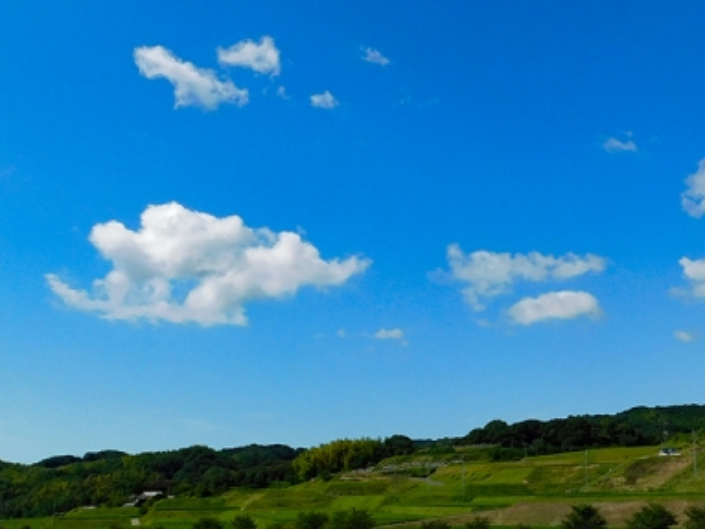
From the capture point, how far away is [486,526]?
69.3 meters

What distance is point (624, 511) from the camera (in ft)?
247

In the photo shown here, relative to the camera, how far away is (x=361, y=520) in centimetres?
7067

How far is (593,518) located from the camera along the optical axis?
6526 centimetres

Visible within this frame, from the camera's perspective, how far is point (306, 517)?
71040 millimetres
